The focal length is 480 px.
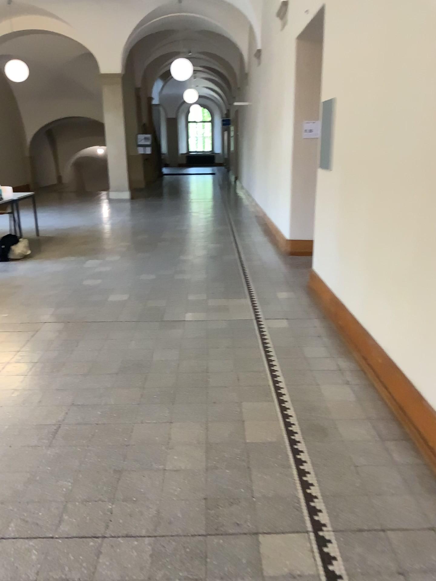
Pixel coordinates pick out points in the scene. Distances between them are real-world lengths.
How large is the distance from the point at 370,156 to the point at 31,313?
3171 mm

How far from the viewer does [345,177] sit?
372 cm

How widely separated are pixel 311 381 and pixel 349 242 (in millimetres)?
1120

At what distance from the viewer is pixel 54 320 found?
13.9ft

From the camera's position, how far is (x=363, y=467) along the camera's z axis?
228 centimetres

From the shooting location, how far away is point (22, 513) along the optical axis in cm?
201

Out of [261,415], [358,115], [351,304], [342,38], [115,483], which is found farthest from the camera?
[342,38]

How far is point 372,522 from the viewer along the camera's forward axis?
1949 millimetres

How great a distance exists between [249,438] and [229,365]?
0.87 meters

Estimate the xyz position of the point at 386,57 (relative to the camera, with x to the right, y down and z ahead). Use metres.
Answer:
(0.98, -1.32, 2.82)

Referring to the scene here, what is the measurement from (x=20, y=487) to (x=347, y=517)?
142 cm

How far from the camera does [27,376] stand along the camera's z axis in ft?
10.5

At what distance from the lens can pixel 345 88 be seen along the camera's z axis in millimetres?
3697

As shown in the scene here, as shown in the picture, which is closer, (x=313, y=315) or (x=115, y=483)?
(x=115, y=483)

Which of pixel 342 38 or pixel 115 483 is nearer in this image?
pixel 115 483

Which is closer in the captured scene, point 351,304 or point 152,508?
point 152,508

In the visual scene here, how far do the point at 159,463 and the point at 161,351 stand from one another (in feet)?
4.28

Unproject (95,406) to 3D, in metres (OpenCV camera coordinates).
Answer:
(-0.71, 0.71, 2.83)

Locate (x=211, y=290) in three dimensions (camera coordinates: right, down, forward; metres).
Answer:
(-0.06, 0.07, 4.98)

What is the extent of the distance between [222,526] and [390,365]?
4.66ft

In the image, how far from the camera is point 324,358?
11.4ft

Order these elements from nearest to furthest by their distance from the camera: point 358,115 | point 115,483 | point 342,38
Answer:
point 115,483 → point 358,115 → point 342,38

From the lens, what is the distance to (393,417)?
8.75ft
